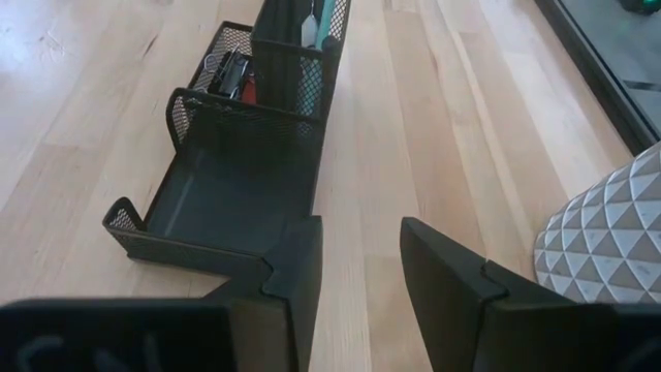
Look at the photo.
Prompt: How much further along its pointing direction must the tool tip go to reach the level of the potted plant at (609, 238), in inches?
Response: 3

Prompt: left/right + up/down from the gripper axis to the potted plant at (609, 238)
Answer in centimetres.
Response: 15 to the right, 4 down

